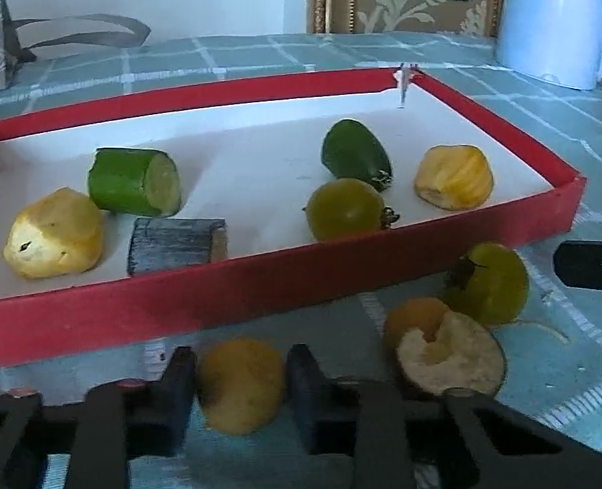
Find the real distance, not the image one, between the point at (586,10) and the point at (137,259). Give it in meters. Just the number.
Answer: 0.614
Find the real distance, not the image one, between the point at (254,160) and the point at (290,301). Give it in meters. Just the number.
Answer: 0.131
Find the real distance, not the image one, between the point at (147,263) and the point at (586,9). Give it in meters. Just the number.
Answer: 0.613
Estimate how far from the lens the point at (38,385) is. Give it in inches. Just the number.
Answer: 6.1
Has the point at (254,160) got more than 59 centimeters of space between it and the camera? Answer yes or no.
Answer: no
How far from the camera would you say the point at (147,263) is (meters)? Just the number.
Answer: 0.169
